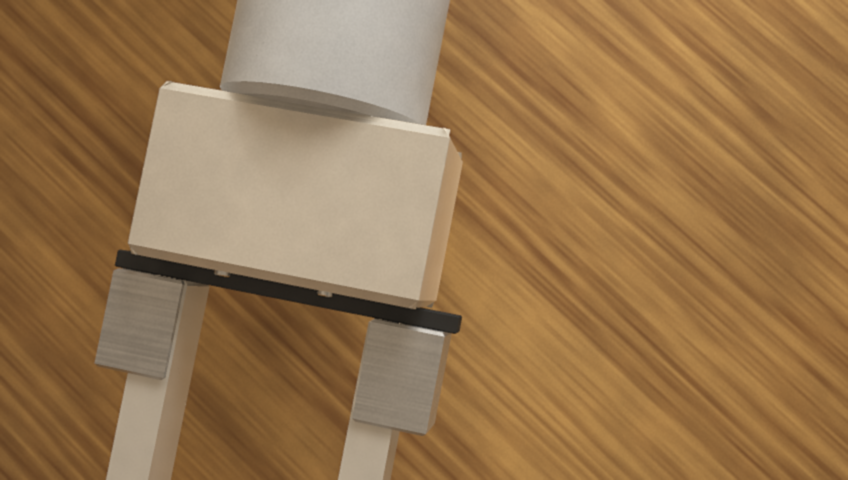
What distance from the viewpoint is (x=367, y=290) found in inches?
11.15

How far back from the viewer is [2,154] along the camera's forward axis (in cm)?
46.6

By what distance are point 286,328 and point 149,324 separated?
15.1 centimetres

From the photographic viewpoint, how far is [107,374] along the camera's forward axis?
44.9cm

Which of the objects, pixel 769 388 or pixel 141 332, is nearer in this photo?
pixel 141 332

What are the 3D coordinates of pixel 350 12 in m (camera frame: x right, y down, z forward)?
(-0.022, -0.069, 0.282)

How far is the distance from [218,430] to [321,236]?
0.641 feet

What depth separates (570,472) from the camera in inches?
17.39

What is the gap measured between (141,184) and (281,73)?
5.8cm

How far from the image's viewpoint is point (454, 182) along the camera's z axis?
31.9 centimetres

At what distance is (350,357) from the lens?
0.45 meters

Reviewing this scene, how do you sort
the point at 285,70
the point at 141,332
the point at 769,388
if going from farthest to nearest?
the point at 769,388, the point at 141,332, the point at 285,70

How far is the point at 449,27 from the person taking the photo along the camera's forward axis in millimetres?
476

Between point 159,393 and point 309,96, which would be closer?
point 309,96

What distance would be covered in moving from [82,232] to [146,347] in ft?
0.59

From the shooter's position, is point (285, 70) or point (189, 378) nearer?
point (285, 70)

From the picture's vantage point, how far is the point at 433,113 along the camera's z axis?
18.45 inches

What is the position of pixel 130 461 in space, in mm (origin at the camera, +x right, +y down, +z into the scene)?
(-96, 72, 304)

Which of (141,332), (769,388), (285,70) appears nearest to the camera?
(285,70)

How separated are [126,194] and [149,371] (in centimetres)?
18.2

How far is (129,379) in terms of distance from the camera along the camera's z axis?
1.003 ft

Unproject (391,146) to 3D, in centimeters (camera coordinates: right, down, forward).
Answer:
(-1.0, -2.9, 28.5)
